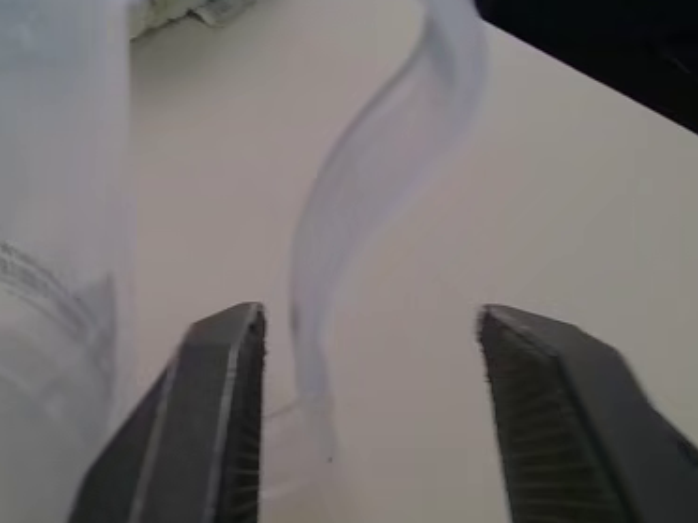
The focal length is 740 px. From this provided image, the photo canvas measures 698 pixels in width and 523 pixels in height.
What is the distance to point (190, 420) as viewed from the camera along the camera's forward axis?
66 mm

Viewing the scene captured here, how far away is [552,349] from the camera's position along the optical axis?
0.08 meters

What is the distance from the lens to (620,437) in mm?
70

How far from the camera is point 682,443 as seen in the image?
0.07 m

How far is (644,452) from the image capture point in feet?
0.23

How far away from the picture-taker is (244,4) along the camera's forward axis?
0.24 meters

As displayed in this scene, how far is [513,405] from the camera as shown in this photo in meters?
0.09

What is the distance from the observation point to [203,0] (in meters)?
0.24

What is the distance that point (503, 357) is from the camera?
0.295 feet
